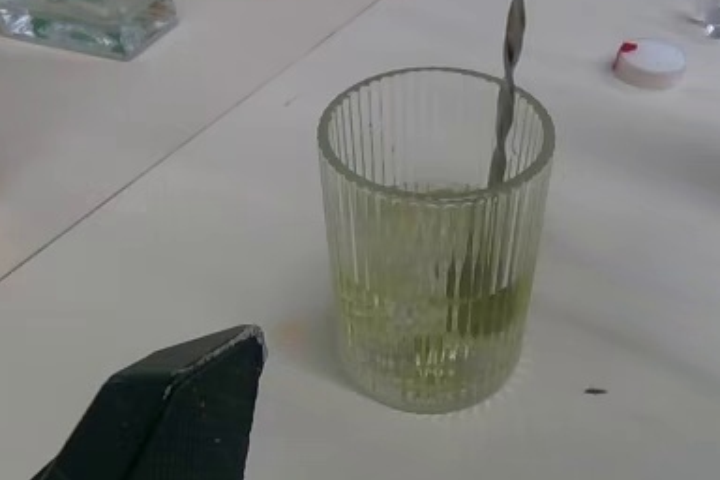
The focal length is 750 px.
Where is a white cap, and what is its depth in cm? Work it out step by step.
Location: (644, 64)
Edge pixels: (614, 64), (685, 64)
Size in pixels = 685 − 614 = 71 px
True size ≈ 3.9 cm
Depth = focal length × true size ÷ size in pixels = 750 × 3.9 ÷ 71 = 41.2 cm
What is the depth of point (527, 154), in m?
0.23
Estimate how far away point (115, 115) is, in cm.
37.8
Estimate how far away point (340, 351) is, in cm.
26.2
